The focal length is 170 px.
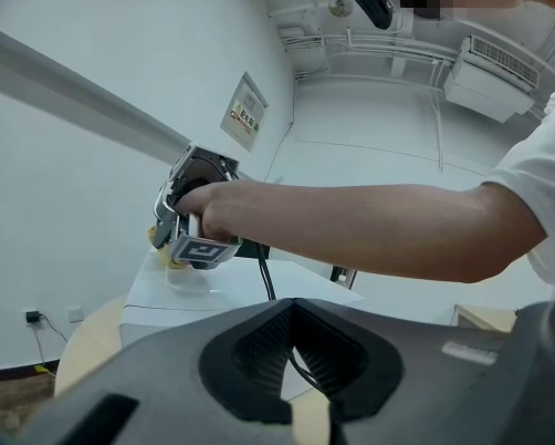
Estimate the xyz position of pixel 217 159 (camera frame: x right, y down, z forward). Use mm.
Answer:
(-85, -87, 220)

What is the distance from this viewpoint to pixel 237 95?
1.149m

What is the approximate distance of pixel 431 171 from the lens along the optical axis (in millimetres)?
1277

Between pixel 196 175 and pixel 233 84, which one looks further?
pixel 233 84

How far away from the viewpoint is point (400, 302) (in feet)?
4.192

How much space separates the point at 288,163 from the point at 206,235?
182.1 centimetres

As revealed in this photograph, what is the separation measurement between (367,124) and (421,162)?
2.368 ft

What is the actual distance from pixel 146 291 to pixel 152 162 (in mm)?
1030

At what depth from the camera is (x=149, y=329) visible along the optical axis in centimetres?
12.7

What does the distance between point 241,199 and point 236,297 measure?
160 millimetres

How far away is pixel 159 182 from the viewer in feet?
3.126

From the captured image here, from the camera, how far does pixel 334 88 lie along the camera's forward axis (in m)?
1.709

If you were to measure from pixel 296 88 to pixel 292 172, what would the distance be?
4.032 ft

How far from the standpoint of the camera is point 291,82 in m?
1.701

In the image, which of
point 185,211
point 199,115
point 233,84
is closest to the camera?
point 185,211

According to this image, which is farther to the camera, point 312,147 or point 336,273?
point 312,147

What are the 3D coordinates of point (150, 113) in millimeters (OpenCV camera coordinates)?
(-653, -547, 652)

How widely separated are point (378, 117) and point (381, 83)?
572mm

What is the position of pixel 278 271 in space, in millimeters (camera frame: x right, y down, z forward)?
(1, 134, 444)

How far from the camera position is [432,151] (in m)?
1.275

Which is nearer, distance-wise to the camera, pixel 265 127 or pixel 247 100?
pixel 247 100

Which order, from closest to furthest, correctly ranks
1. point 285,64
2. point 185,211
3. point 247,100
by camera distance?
point 185,211, point 247,100, point 285,64

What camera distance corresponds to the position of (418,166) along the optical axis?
133.6 centimetres
